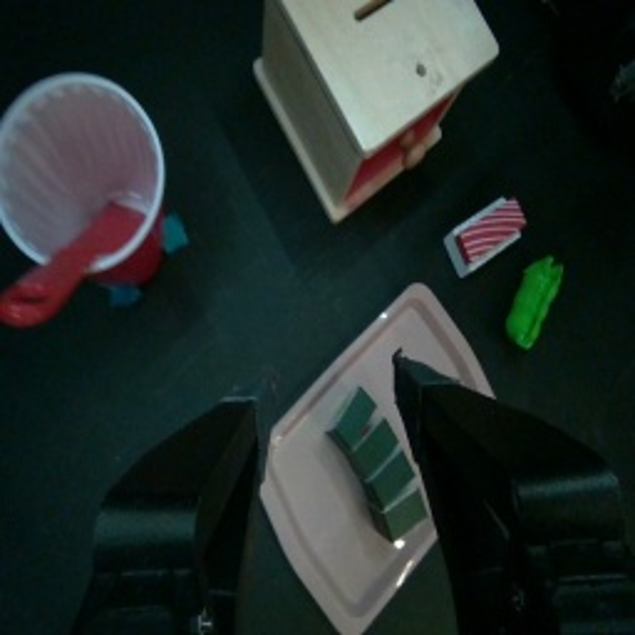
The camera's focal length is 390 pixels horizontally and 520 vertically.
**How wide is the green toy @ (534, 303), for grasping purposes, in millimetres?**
35 mm.

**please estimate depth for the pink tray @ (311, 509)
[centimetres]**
34.3 cm.

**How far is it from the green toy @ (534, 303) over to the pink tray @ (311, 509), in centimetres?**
27.7 cm.

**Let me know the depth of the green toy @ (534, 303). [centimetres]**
40.4 cm.

